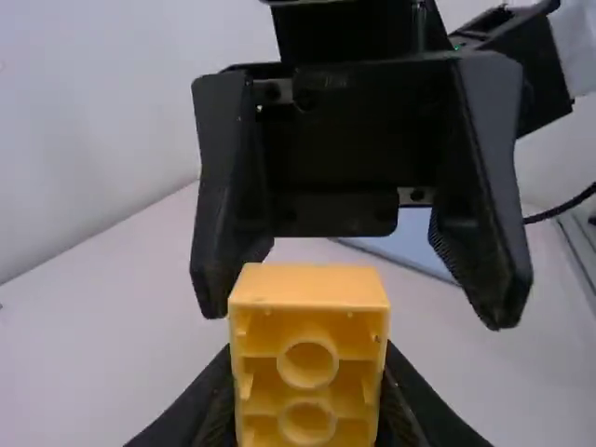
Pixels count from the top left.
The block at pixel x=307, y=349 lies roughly 20 mm from the fingertips.
